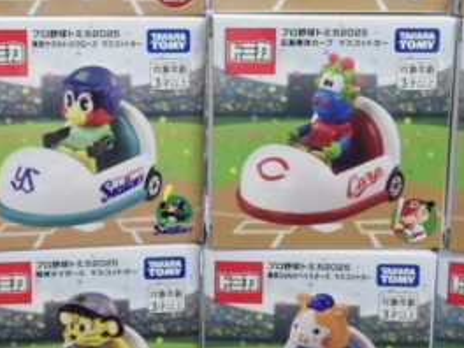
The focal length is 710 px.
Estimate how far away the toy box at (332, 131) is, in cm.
26.4
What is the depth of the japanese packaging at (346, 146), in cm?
26.4
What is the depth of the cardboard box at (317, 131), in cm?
26.4
